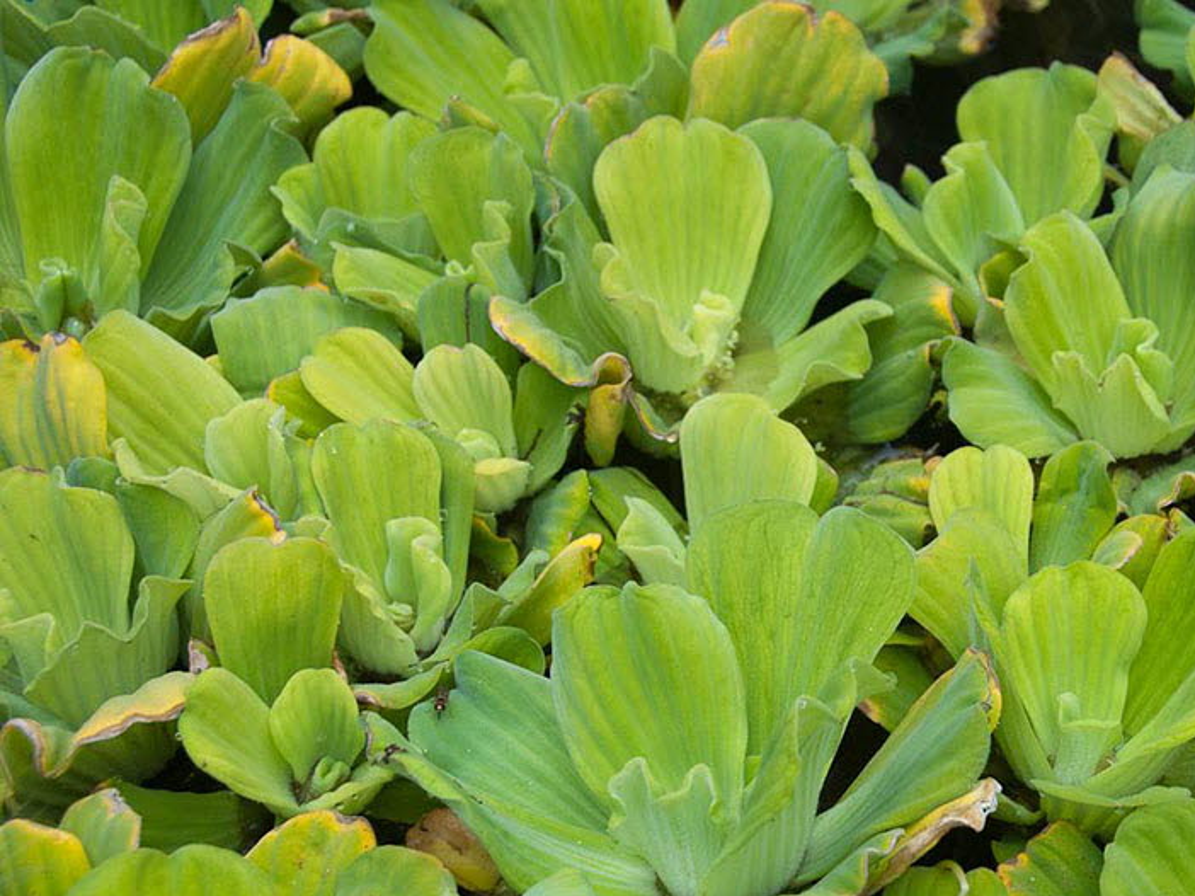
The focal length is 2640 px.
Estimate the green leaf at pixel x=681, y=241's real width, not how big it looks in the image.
It measures about 1.9 inches.

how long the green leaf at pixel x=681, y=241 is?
It's about 3.5 inches long.

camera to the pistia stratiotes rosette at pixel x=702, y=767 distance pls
Roughly 27.3 inches from the viewpoint.

